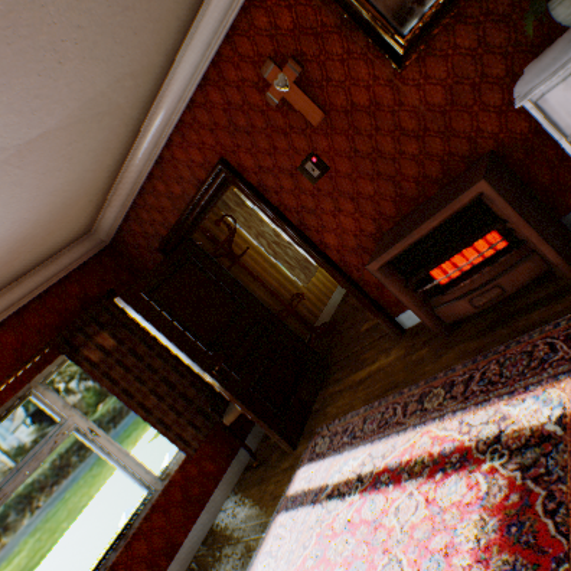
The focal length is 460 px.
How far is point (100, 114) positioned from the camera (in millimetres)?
3575

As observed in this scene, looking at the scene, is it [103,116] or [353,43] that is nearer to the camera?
[353,43]

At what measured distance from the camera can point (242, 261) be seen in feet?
22.8

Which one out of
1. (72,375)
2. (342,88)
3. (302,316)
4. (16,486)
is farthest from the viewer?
(72,375)

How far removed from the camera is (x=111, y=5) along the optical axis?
2.61 metres

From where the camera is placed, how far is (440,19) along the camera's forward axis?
9.04ft

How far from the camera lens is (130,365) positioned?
5.32m

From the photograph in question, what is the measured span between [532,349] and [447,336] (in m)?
1.05

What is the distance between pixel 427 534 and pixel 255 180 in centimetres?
310

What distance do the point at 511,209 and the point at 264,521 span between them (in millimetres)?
3243

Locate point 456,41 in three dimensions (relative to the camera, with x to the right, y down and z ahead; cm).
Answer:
(114, -163, 283)

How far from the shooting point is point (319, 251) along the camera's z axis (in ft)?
14.5

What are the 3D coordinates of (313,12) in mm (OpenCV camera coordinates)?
(207, -1972, 3137)

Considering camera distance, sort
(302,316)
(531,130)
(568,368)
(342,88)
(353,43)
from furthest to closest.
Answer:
(302,316) > (342,88) > (353,43) > (531,130) > (568,368)

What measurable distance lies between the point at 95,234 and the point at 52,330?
1.26 metres

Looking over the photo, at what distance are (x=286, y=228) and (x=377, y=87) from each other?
160cm

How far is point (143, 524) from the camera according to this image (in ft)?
15.9

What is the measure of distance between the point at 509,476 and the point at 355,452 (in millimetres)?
1553

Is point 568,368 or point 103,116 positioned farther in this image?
point 103,116

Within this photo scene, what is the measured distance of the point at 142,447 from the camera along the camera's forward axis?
160ft

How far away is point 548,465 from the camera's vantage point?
6.83 ft

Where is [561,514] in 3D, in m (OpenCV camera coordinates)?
(1.13, 0.92, 1.87)

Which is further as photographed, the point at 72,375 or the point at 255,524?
the point at 72,375
